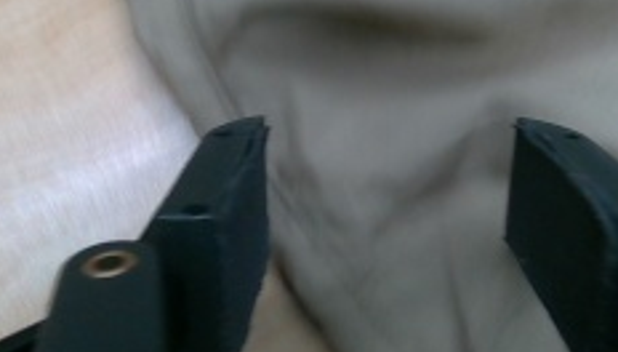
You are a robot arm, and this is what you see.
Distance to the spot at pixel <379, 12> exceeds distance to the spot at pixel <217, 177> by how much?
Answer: approximately 0.045 m
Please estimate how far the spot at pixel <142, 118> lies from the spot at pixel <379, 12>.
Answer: approximately 0.057 m
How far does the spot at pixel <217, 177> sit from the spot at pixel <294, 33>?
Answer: approximately 0.053 m
